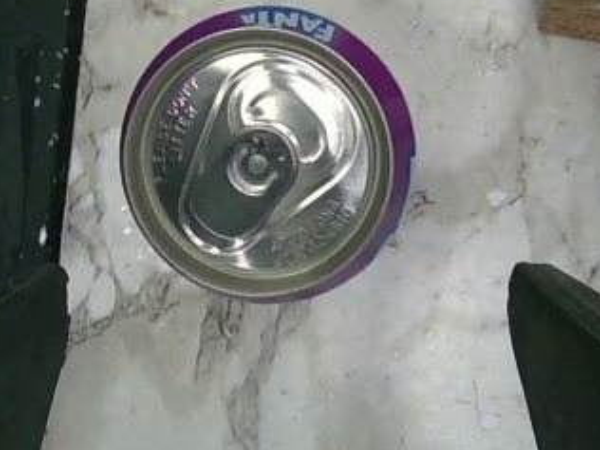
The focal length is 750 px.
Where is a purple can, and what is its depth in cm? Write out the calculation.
Location: (266, 133)
Endpoints: (268, 6), (268, 300)
Size in pixels = 300 - 6 = 294 px
True size ≈ 5.9 cm
Depth = focal length · true size / size in pixels = 750 · 5.9 / 294 = 15.1 cm
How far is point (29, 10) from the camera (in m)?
0.259
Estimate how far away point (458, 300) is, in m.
0.267
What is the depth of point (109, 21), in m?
0.259
